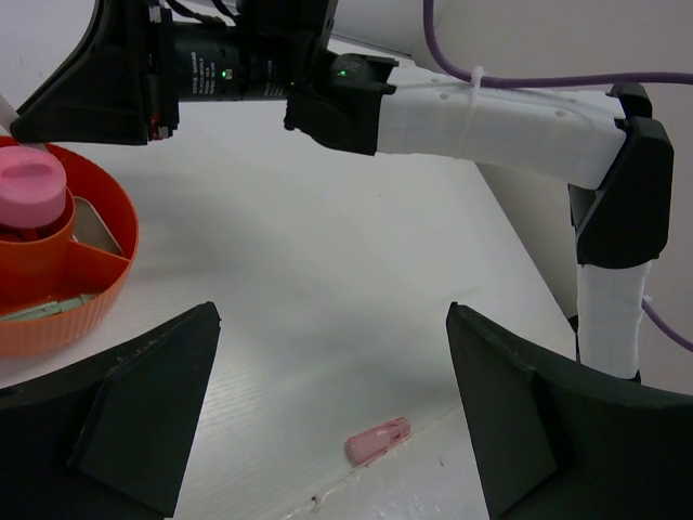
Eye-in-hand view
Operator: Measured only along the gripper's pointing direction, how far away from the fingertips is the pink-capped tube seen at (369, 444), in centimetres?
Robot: approx. 5.5 cm
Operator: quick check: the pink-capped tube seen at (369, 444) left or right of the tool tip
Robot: right
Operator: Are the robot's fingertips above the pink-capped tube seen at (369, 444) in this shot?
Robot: yes
